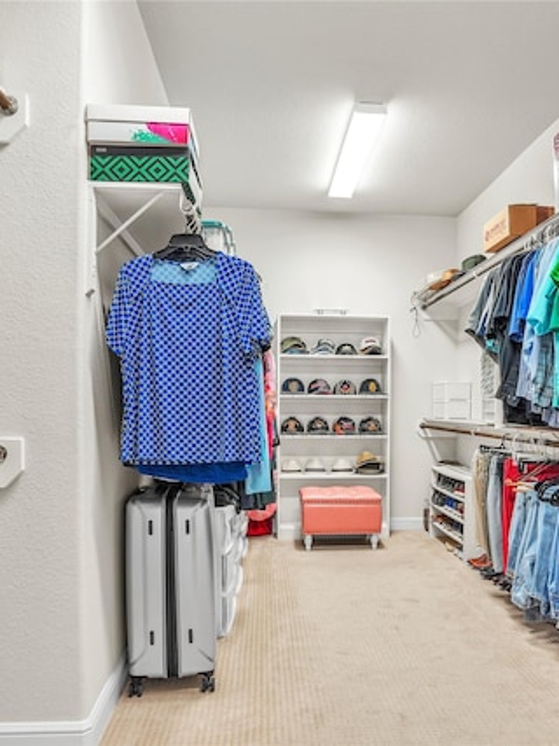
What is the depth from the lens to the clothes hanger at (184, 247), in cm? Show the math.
Opposite edges: (154, 252), (216, 252)
Actual span parallel to the image plane ≈ 23.8 cm
Span in pixels = 216 - 154 = 62 px
Focal length ≈ 600 px
Distance from the camera = focal length × actual span / span in pixels = 600 × 23.8 / 62 = 230.3 cm
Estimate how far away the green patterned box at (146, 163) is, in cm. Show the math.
Opposite edges: (88, 165), (191, 167)
Actual span parallel to the image plane ≈ 34.8 cm
Span in pixels = √((191 - 88)² + (167 - 165)²) = 103 px
Distance from the camera = focal length × actual span / span in pixels = 600 × 34.8 / 103 = 202.7 cm
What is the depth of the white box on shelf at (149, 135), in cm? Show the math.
Opposite edges: (84, 119), (197, 135)
Actual span parallel to the image plane ≈ 38.2 cm
Span in pixels = √((197 - 84)² + (135 - 119)²) = 114 px
Distance from the camera = focal length × actual span / span in pixels = 600 × 38.2 / 114 = 201.1 cm
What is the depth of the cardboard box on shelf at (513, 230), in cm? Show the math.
Opposite edges: (484, 251), (551, 206)
Actual span parallel to the image plane ≈ 44.3 cm
Span in pixels = √((551 - 484)² + (251 - 206)²) = 81 px
Distance from the camera = focal length × actual span / span in pixels = 600 × 44.3 / 81 = 328.1 cm
